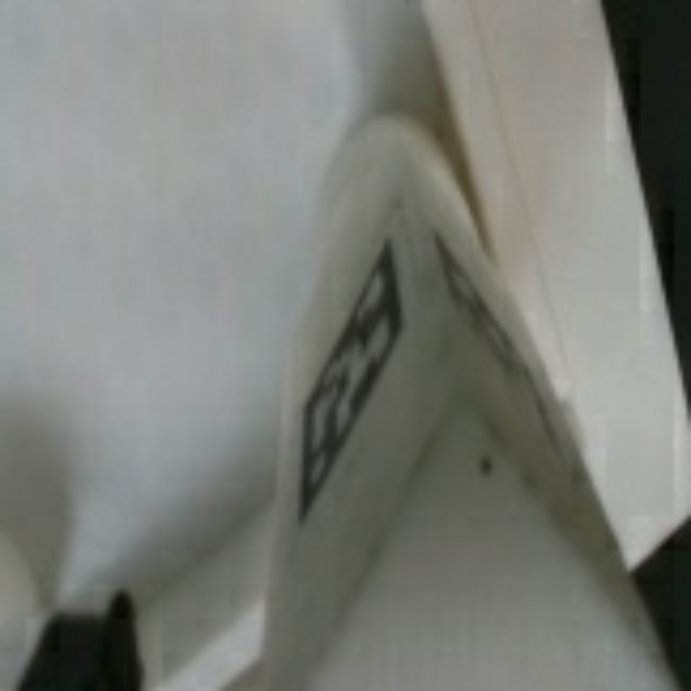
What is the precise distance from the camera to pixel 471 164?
0.128 metres

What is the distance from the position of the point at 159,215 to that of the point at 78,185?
0.057 ft

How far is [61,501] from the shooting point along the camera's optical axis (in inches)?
6.60

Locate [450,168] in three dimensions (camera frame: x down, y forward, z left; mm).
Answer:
(-21, 141, -22)

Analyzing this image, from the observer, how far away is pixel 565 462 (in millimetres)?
79

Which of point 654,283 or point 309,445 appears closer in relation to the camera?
point 309,445

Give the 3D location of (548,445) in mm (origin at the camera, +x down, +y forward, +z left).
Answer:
(6, 76, -23)

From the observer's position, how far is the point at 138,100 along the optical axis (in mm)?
148

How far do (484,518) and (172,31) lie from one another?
109 millimetres

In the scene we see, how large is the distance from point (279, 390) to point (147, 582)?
0.045 metres

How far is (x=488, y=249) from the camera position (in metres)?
0.132

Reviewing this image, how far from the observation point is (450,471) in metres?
0.060

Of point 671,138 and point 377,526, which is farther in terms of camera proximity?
point 671,138

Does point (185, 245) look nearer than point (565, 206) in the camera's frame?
No

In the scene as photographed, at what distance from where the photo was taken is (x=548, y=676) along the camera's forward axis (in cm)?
6.3

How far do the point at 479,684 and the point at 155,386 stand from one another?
115 mm

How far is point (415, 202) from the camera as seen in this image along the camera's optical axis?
9.1cm

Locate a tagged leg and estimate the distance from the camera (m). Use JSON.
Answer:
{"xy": [368, 381], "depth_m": 0.081}
